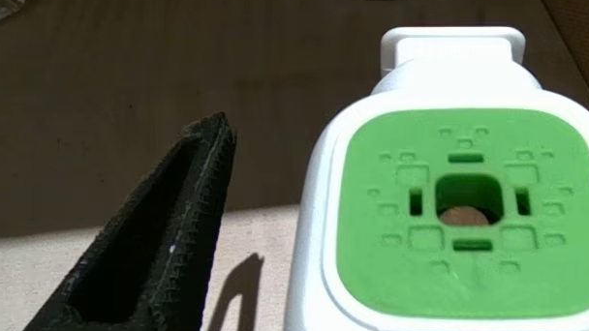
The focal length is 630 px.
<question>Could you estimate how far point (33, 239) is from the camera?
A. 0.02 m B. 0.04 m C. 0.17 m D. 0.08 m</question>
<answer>C</answer>
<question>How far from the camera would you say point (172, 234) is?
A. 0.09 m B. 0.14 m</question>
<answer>A</answer>
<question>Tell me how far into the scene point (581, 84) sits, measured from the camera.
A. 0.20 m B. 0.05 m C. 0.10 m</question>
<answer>A</answer>
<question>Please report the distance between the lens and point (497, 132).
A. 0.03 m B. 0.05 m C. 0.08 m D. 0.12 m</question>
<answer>C</answer>
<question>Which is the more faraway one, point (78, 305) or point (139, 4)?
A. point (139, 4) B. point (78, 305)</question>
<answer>A</answer>
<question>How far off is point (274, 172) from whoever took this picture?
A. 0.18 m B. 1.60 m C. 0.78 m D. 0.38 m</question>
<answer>A</answer>
